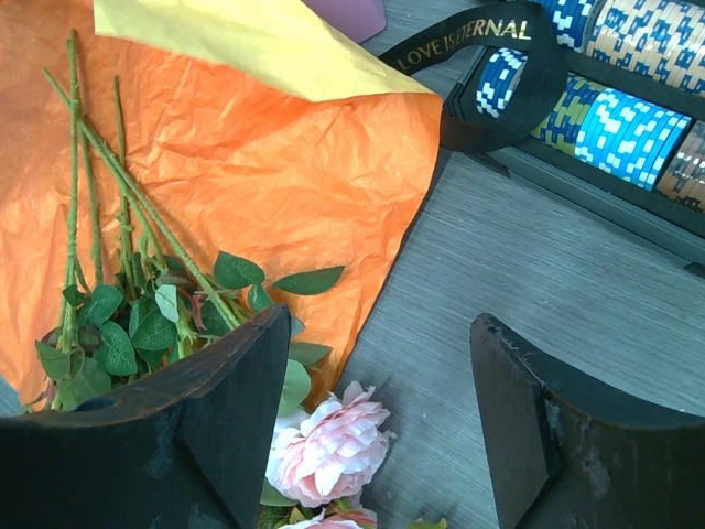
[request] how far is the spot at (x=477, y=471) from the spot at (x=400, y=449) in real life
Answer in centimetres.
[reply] 5.0 centimetres
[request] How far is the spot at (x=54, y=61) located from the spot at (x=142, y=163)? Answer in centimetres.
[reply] 18.2 centimetres
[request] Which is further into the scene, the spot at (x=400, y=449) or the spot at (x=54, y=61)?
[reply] The spot at (x=54, y=61)
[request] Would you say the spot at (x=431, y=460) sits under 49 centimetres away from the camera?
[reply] Yes
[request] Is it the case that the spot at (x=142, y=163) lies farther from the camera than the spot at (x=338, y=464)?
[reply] Yes
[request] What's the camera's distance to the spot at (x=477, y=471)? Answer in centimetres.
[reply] 28.5 centimetres
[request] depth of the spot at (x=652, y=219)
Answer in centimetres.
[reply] 22.4 centimetres
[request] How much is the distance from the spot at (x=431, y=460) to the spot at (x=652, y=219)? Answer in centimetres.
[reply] 19.0 centimetres
